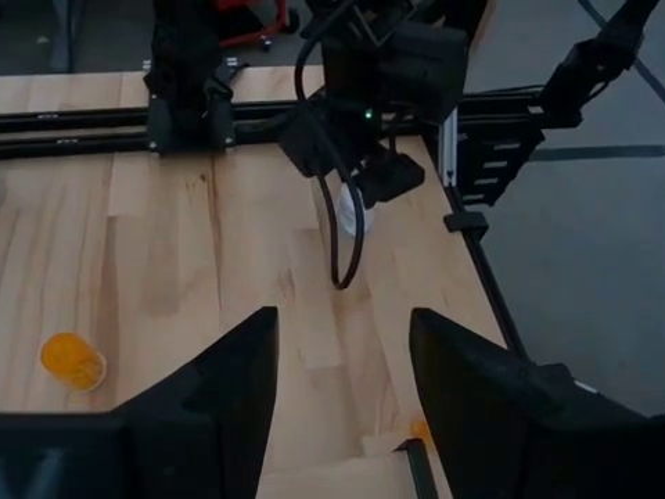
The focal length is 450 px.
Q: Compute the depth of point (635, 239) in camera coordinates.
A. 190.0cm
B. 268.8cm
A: A
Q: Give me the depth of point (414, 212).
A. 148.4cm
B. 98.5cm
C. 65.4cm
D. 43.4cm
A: C
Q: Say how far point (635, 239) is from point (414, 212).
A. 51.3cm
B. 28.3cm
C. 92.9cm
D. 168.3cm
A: D
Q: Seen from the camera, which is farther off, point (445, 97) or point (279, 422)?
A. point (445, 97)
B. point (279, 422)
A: B
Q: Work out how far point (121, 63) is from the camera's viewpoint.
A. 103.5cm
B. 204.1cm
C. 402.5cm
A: B
